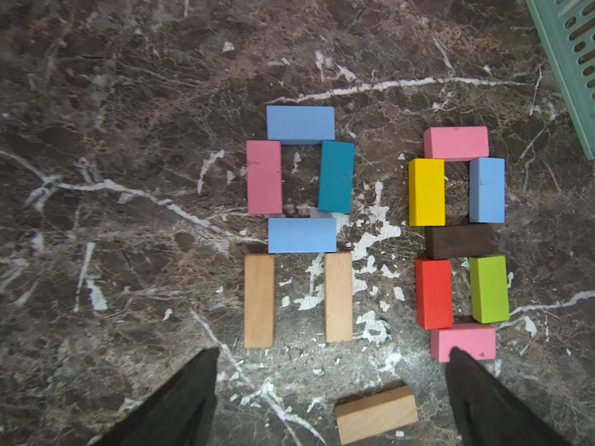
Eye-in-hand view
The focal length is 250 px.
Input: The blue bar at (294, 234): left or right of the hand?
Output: left
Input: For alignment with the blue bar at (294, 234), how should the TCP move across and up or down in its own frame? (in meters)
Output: 0.034 meters left, then 0.021 meters down
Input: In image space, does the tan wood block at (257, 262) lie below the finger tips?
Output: no
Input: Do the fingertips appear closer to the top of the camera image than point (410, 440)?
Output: yes
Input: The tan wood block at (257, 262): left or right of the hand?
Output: left
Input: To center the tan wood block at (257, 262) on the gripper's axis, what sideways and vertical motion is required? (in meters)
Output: 0.065 meters left, then 0.038 meters down
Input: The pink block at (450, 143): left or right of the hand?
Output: right
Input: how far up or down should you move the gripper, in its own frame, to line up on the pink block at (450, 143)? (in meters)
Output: 0.043 meters up
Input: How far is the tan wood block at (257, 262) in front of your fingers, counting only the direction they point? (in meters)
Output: 0.115 meters
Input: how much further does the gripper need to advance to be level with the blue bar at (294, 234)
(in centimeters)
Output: 13.0 centimeters
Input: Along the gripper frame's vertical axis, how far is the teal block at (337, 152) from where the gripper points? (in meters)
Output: 0.039 meters up
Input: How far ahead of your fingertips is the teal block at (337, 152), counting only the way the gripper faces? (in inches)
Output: 6.6 inches
